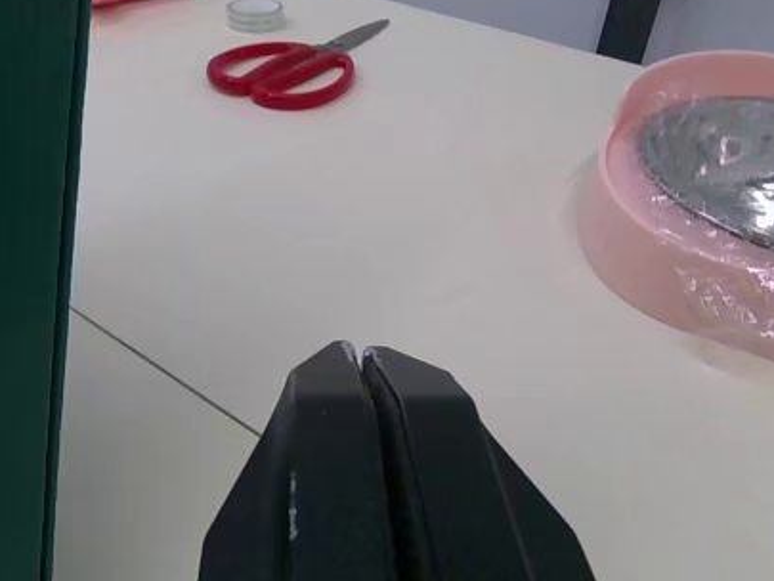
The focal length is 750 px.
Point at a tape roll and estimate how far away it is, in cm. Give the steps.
Pixel: (251, 14)
Edge pixels: (226, 14), (285, 14)
Size in the image = 285 - 226 = 59 px
Real size ≈ 4.1 cm
Distance = focal length · real size / size in the image = 750 · 4.1 / 59 = 52.1 cm
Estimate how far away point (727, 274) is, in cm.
26.5
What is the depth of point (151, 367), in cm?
25.3
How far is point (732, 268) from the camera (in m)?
0.264
